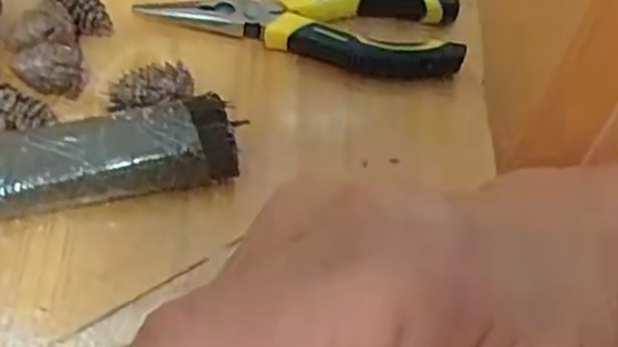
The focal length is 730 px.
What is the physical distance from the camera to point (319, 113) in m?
0.351

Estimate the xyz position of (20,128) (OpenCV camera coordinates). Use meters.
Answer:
(-0.123, -0.019, 0.309)

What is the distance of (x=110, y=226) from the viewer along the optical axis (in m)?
0.299

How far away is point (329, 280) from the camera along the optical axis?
11.9 cm

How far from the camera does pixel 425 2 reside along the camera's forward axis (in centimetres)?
38.3

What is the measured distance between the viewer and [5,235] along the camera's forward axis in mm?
295

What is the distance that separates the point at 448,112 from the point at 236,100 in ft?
0.346

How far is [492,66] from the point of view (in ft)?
1.928

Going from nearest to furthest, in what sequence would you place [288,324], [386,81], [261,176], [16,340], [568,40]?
1. [288,324]
2. [16,340]
3. [261,176]
4. [386,81]
5. [568,40]

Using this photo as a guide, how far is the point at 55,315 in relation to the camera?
0.277 meters

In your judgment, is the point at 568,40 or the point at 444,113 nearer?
the point at 444,113

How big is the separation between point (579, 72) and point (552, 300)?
0.495m

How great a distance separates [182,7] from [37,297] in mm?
164

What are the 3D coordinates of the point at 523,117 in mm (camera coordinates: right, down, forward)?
(178, -47, 615)

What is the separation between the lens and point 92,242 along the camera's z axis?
0.971ft

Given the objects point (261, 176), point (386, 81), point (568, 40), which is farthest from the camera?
point (568, 40)

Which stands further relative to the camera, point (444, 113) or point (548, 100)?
point (548, 100)

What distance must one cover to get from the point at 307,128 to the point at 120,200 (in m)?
0.094

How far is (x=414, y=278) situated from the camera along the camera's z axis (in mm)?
119

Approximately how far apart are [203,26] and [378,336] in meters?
0.276

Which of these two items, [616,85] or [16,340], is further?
[616,85]

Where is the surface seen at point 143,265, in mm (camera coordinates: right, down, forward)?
(-66, 37, 292)
